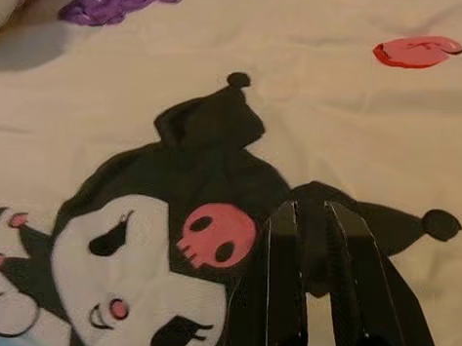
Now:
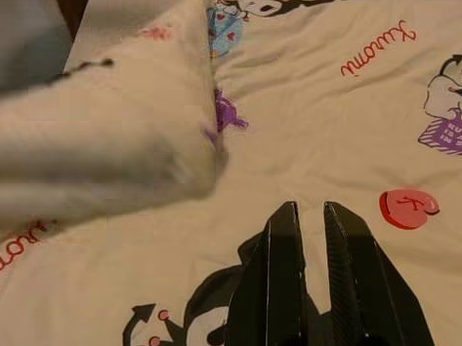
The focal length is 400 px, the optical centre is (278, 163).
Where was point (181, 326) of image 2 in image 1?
[47, 233]
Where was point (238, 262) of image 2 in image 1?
[155, 139]
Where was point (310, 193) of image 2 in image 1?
[271, 56]
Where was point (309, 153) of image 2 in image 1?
[266, 15]
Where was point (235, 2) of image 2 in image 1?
out of view
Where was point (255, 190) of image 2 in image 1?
[189, 59]
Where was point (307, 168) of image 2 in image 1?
[264, 30]
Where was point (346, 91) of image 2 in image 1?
out of view
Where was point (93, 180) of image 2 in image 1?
out of view
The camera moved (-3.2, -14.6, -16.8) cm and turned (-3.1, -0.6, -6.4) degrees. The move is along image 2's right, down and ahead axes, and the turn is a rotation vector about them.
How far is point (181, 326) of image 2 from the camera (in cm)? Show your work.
Same point in image 1: (47, 233)
Lens distortion: small
Corrected for the turn = (47, 233) rotated by (3.1, 0.6, 6.4) degrees = (49, 185)
Disparity in y = 185 - 326 = -141 px
Pixels from centre = 185 - 163 = 22 px
Depth = (focal length * move down - pixels from centre * move ahead) / disparity = (400 * (-14.6) - 22 * (-16.8)) / (-141) = (-5840 - (-369.6)) / (-141) = -5470.4 / (-141) = 38.8 cm
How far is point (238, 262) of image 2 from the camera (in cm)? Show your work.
Same point in image 1: (155, 139)
Lens distortion: small
Corrected for the turn = (155, 139) rotated by (3.1, 0.6, 6.4) degrees = (164, 104)
Disparity in y = 104 - 262 = -158 px
Pixels from centre = 104 - 163 = -59 px
Depth = (focal length * move down - pixels from centre * move ahead) / disparity = (400 * (-14.6) - (-59) * (-16.8)) / (-158) = (-5840 - 991.2) / (-158) = -6831.2 / (-158) = 43.2 cm
